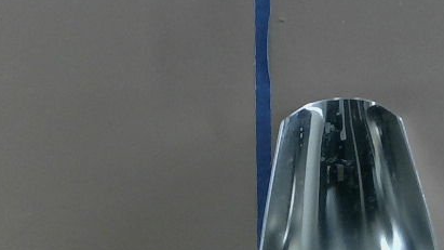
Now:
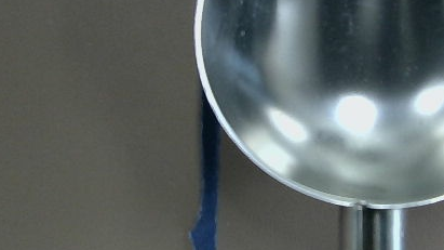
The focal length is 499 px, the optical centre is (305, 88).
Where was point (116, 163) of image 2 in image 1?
out of view
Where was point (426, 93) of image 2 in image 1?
out of view
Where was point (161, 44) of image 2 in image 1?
out of view
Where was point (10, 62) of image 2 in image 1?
out of view
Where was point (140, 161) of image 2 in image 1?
out of view
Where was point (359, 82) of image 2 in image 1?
out of view
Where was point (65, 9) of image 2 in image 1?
[184, 244]
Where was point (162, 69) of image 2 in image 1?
out of view
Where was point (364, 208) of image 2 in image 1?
out of view
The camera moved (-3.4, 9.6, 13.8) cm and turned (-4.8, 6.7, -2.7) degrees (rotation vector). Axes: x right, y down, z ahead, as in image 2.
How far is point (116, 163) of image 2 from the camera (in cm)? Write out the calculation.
In image 1: out of view, so can't triangulate
Depth by eye ≈ 18.0 cm
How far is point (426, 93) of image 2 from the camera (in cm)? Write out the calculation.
In image 1: out of view, so can't triangulate
Depth by eye ≈ 15.9 cm
